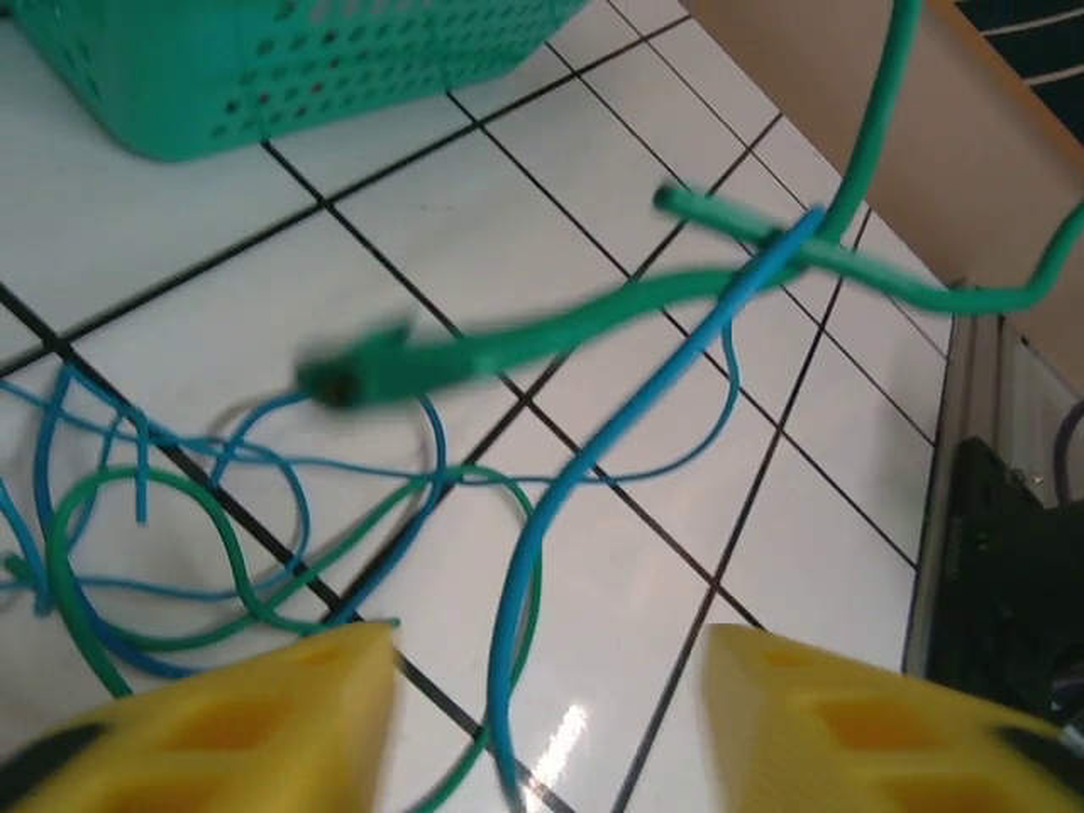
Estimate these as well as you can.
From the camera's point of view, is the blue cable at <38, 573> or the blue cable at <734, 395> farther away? the blue cable at <734, 395>
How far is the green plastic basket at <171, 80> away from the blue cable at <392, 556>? 140 mm
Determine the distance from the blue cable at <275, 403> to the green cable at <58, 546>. 63 mm
